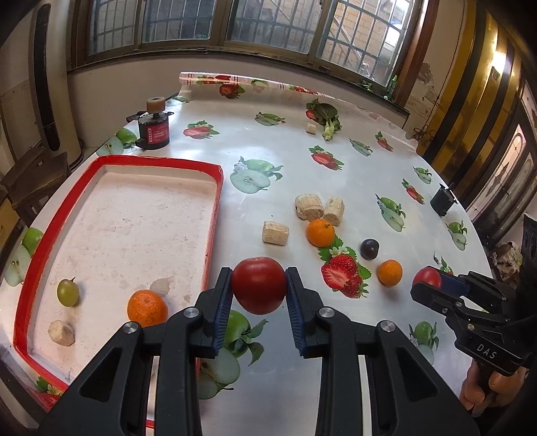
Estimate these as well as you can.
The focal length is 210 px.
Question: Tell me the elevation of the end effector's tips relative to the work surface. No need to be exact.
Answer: 0.07 m.

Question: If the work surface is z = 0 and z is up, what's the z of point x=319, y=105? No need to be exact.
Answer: 0.04 m.

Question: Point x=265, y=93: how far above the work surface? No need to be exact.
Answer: 0.04 m.

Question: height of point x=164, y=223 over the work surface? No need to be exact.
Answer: 0.00 m.

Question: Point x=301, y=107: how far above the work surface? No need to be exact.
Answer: 0.02 m.

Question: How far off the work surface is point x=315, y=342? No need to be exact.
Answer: 0.12 m.

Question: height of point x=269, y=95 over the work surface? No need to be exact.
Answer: 0.04 m.

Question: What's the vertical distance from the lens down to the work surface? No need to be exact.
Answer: 0.19 m.

